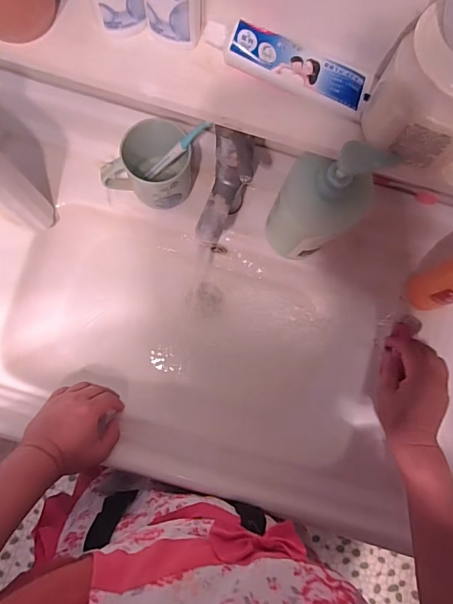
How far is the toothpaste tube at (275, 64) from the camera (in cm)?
36.8
